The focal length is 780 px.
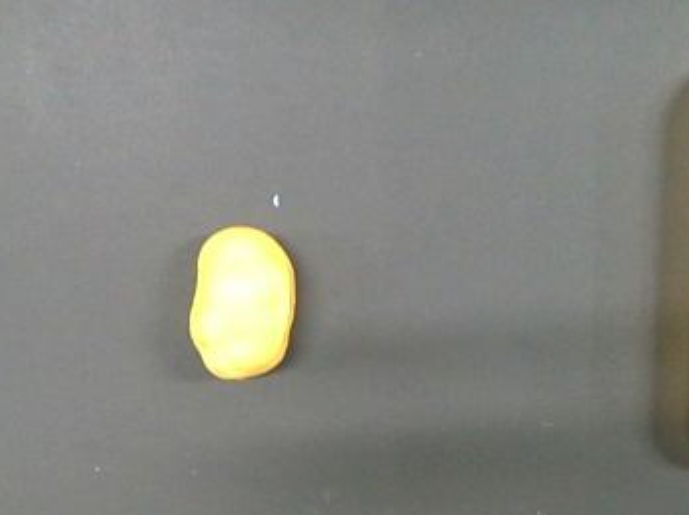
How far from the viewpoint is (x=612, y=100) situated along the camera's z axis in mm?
508

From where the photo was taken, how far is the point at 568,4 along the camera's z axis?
498 mm

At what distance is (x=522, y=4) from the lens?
1.622 feet

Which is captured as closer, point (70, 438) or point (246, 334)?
point (246, 334)

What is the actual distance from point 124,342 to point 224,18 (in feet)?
0.687

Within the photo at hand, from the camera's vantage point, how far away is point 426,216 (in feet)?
1.651

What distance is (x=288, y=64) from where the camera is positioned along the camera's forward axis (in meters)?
0.482

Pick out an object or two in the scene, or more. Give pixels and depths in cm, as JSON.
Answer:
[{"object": "potato", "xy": [246, 302], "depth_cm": 45.1}]

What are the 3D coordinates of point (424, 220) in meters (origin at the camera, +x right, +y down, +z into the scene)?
(0.048, -0.022, 0.503)

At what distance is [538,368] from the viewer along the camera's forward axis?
0.523 meters

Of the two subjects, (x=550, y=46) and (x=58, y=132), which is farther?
(x=550, y=46)

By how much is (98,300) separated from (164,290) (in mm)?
43

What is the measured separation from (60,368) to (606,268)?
0.358 meters

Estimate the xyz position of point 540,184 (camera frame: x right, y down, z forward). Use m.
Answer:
(0.119, -0.044, 0.509)

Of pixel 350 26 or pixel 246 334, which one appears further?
pixel 350 26

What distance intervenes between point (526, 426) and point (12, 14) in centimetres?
41.7

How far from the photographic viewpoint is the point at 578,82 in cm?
50.4

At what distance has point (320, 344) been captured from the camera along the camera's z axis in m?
0.505
